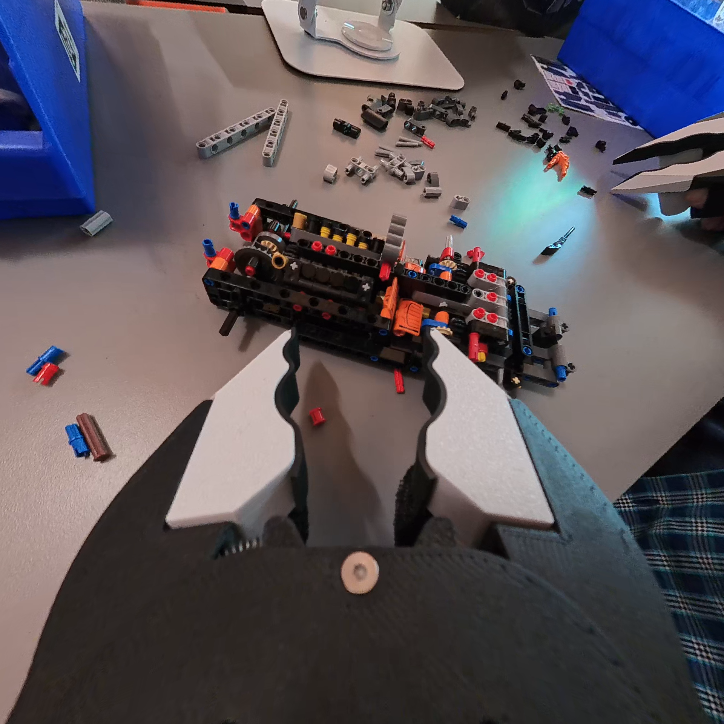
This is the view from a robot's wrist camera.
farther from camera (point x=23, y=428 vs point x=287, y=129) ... point x=287, y=129
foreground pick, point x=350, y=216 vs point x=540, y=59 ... point x=350, y=216
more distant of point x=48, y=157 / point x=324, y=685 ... point x=48, y=157
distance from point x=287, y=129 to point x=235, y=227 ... 149 millimetres
